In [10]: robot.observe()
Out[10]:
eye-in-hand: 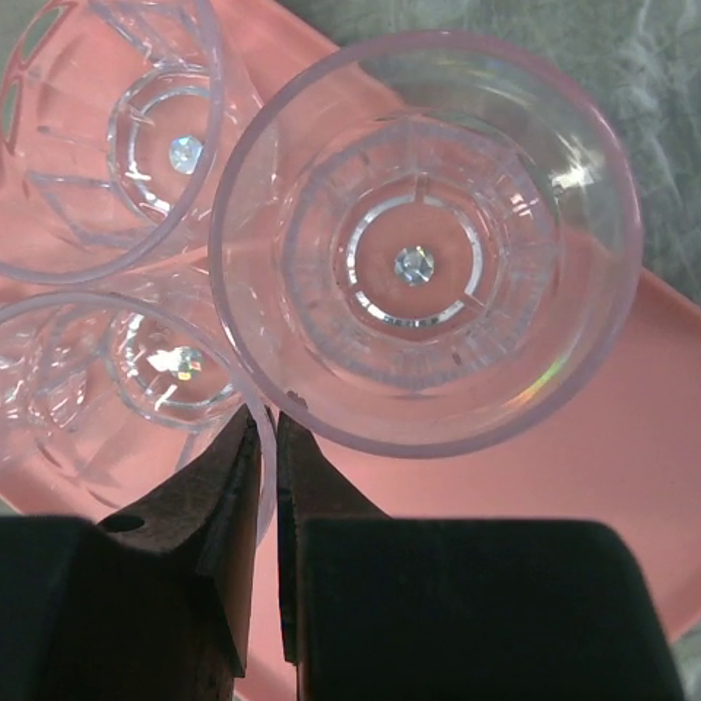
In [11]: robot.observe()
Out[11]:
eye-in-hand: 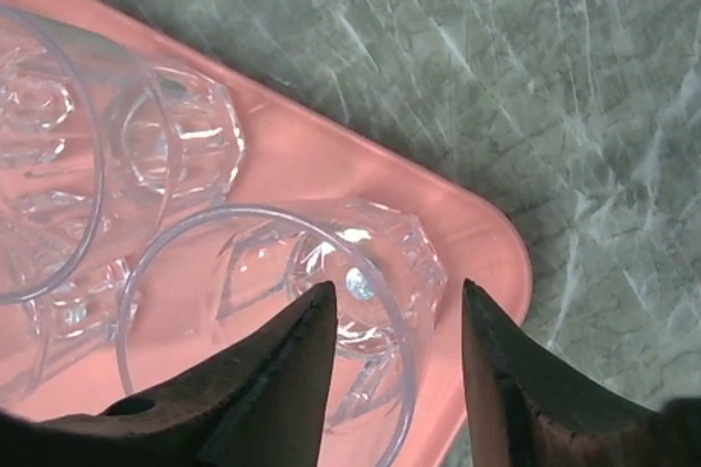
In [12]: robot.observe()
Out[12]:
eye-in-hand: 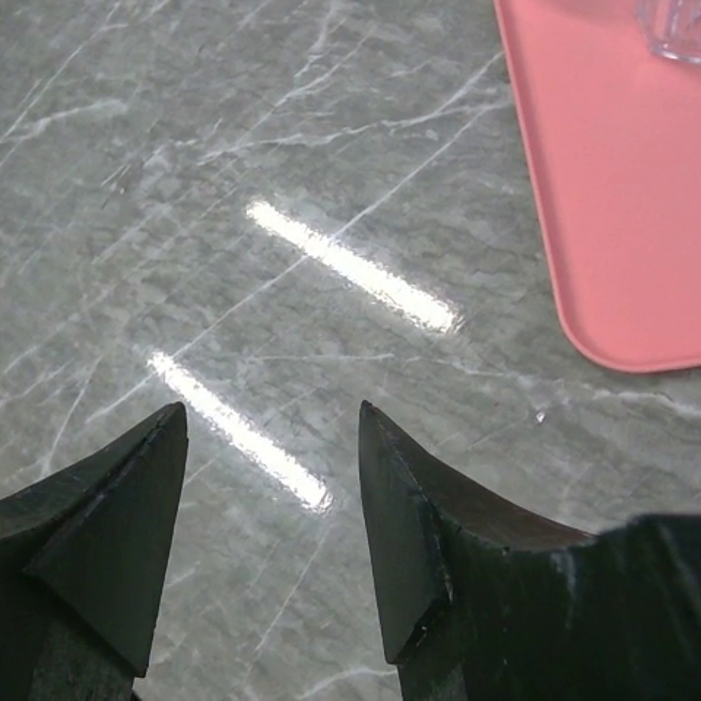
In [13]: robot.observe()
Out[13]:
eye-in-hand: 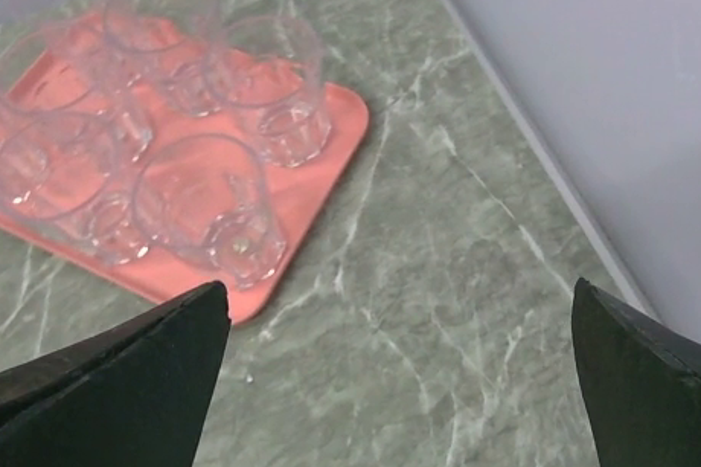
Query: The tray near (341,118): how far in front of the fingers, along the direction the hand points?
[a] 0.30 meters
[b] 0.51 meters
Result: a
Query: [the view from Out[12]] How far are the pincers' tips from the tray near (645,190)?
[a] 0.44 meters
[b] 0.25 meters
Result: b
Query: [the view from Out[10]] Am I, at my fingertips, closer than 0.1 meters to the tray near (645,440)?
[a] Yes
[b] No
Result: b
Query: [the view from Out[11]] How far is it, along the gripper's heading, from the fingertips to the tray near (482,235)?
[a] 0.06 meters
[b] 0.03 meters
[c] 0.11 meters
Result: a
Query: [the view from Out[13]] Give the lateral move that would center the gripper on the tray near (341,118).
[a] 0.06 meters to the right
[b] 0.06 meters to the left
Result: b
